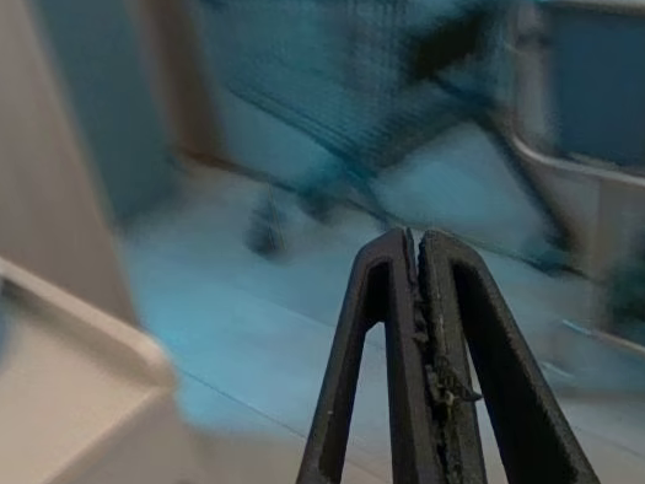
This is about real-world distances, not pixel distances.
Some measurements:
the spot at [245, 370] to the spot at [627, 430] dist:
0.87 metres
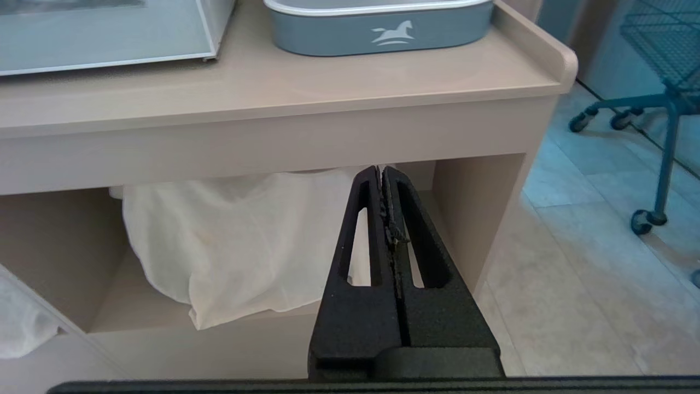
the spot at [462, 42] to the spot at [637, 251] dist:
1.28 metres
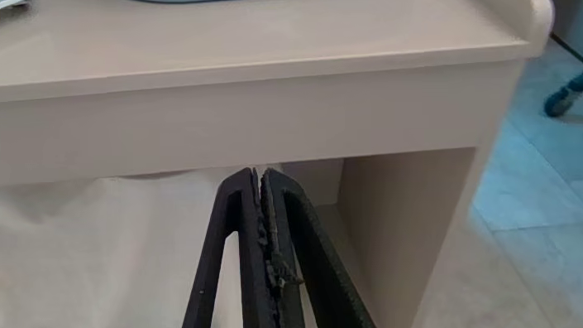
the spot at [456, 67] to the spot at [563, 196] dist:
1.38 metres
